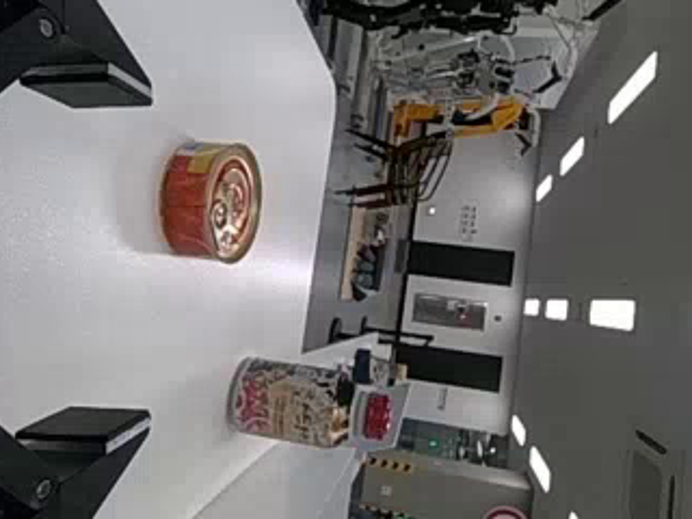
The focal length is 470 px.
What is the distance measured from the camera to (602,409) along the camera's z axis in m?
4.802

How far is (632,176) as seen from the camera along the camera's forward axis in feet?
15.835

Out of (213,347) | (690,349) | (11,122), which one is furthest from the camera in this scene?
(690,349)

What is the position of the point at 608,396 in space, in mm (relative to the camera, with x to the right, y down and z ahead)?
(2701, 1415, 4663)

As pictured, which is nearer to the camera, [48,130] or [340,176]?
[48,130]

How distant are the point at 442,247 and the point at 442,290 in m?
0.969

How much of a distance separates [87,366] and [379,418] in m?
0.235

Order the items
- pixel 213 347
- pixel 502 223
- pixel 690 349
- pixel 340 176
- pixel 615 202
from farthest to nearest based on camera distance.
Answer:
1. pixel 502 223
2. pixel 615 202
3. pixel 340 176
4. pixel 690 349
5. pixel 213 347

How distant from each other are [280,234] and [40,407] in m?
0.288

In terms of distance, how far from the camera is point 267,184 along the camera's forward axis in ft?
1.429

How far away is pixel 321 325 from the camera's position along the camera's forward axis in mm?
4256

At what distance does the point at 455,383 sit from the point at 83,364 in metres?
10.728

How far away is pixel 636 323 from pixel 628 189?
5.201 ft

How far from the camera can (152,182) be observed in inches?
10.81

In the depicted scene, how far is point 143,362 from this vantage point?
287mm

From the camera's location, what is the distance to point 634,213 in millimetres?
4639

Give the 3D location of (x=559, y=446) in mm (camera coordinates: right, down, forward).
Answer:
(2885, 2539, 6179)

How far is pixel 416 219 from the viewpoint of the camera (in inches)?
413.82

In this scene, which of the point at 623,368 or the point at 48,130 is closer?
the point at 48,130

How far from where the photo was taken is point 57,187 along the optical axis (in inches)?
8.40

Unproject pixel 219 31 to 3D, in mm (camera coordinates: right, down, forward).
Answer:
(-88, -159, 328)

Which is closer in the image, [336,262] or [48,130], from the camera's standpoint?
[48,130]

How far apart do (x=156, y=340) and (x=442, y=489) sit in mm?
8375
